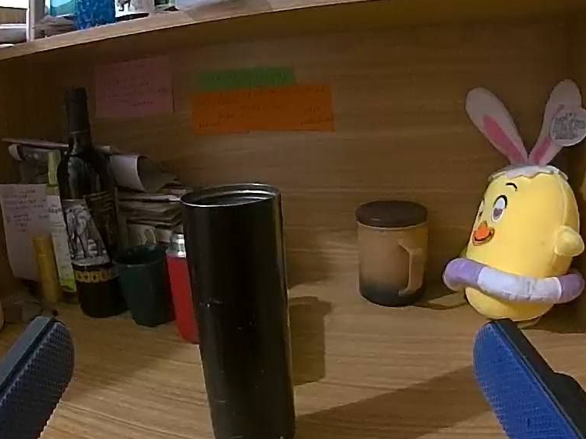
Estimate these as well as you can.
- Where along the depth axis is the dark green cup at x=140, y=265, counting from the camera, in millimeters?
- 532 millimeters.
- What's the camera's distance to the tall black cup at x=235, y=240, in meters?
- 0.275 meters.
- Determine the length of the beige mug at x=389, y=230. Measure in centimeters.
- 13.1 centimeters.
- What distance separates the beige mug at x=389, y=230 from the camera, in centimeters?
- 54.2 centimeters.
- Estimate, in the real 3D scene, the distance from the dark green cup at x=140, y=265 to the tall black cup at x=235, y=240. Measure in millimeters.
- 293 millimeters.
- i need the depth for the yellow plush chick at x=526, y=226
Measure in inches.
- 17.3 inches.
